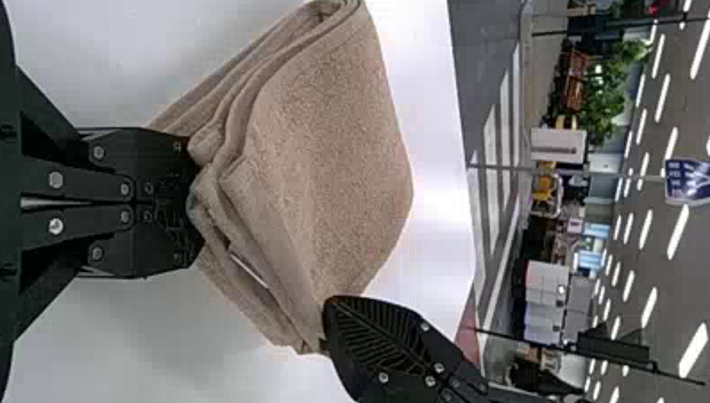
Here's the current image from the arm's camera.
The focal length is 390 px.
depth from camera for the spot at pixel (x=567, y=257)
A) 366.1 centimetres B) 177.5 centimetres C) 755.2 centimetres
C)

How far into the scene is the spot at pixel (x=47, y=360), counting from the camera?
A) 9.6 centimetres B) 15.6 centimetres
B)

Is the separation between the spot at pixel (x=179, y=156) and the camera under 9 centimetres?
A) Yes B) No
B)

Do you think the spot at pixel (x=272, y=371) or the spot at pixel (x=639, y=20) is closer to the camera?
A) the spot at pixel (x=272, y=371) B) the spot at pixel (x=639, y=20)
A)

For this photo, is the spot at pixel (x=93, y=43) or the spot at pixel (x=569, y=153) closer to the camera?
A) the spot at pixel (x=93, y=43) B) the spot at pixel (x=569, y=153)
A)

